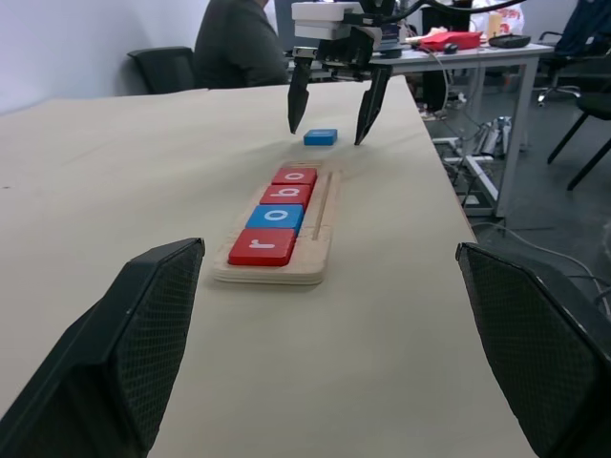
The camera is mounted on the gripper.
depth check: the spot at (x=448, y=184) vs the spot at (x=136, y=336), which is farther spot at (x=448, y=184)
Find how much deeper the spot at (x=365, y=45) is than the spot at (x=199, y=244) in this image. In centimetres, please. 26.2
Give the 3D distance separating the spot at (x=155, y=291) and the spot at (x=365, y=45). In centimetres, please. 35.5
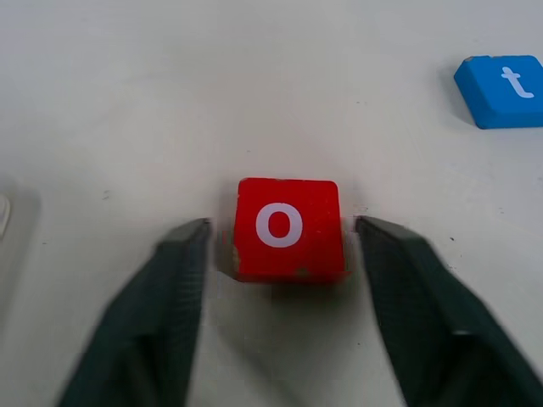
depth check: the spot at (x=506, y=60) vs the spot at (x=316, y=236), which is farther spot at (x=506, y=60)
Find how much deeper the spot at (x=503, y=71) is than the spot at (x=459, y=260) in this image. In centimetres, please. 2.7
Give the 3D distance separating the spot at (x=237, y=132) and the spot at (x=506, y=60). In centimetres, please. 11.3
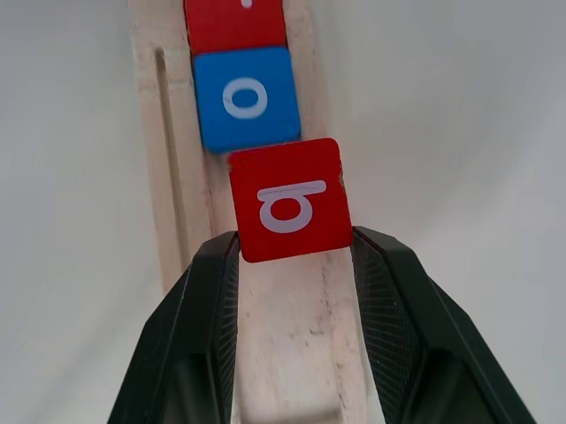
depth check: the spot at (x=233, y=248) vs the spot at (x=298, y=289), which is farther spot at (x=298, y=289)
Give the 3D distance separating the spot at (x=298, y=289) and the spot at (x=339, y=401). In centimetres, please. 4.1
